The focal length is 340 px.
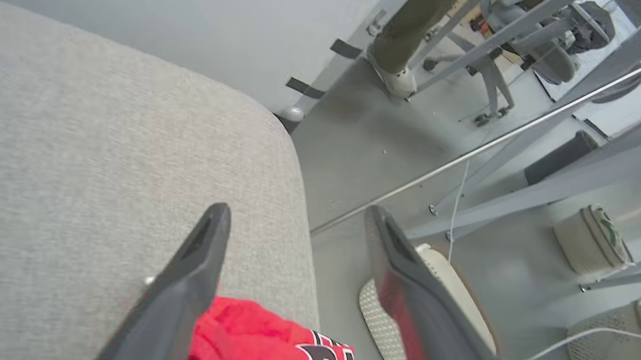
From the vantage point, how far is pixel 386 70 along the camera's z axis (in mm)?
1418

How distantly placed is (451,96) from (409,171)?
2.492ft

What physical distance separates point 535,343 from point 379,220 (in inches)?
54.76

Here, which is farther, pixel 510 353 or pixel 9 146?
pixel 510 353

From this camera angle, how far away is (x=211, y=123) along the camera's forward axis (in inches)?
13.02

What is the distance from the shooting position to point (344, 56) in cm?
53.7

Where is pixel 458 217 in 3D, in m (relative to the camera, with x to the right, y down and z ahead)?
(0.367, 0.101, 0.953)

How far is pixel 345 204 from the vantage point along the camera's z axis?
3.300ft

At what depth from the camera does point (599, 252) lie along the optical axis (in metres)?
1.51

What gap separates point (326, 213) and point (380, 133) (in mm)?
489

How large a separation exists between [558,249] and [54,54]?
75.75 inches

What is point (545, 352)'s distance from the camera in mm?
1191

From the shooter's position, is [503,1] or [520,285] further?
[503,1]

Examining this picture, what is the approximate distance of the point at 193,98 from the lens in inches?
13.19

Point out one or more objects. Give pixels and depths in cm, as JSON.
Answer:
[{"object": "floor", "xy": [347, 141], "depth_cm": 116.5}]

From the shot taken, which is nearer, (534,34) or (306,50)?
(306,50)

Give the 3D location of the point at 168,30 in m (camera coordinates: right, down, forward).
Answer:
(-0.218, -0.216, 0.467)

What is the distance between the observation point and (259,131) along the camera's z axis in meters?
0.38
